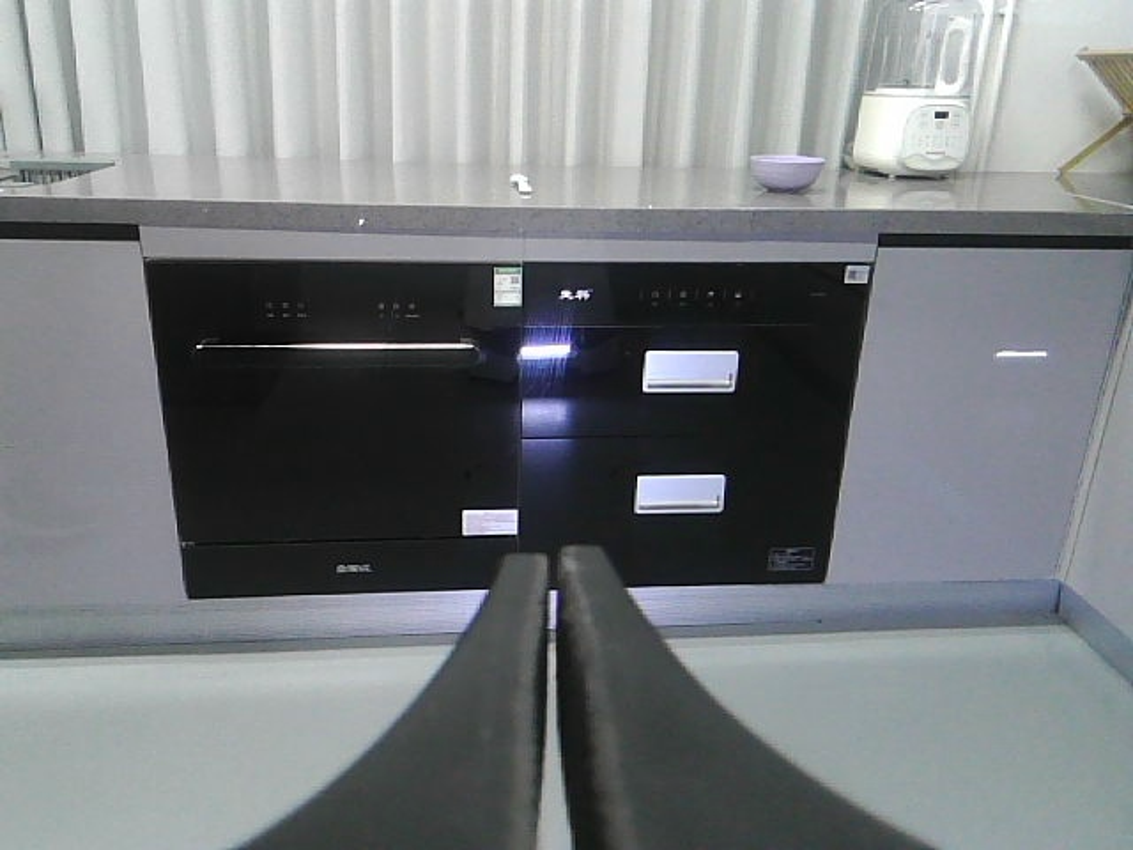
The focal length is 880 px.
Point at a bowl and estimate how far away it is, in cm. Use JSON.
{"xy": [781, 172], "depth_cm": 155.1}
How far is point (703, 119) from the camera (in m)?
1.98
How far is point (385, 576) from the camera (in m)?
1.59
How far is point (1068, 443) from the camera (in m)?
1.62
